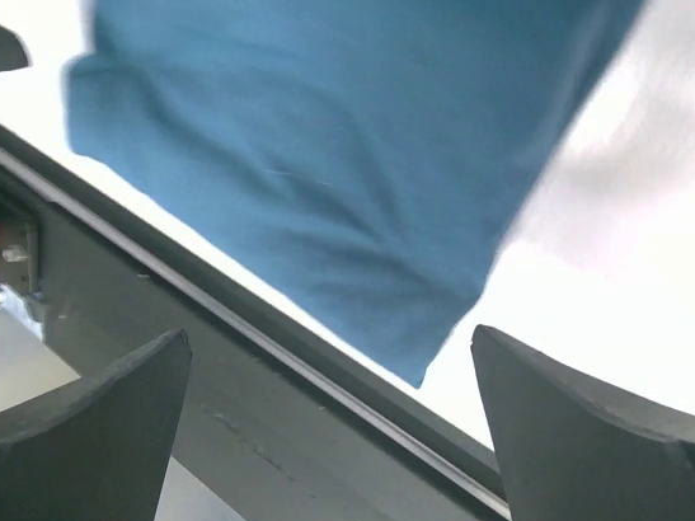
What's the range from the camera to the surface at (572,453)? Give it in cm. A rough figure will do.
9
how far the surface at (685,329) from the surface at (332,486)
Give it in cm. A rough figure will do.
19
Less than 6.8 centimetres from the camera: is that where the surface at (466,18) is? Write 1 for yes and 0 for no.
0
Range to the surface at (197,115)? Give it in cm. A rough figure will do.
23
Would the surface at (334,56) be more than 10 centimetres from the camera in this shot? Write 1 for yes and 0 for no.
1
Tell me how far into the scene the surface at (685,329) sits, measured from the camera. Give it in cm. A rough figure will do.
17
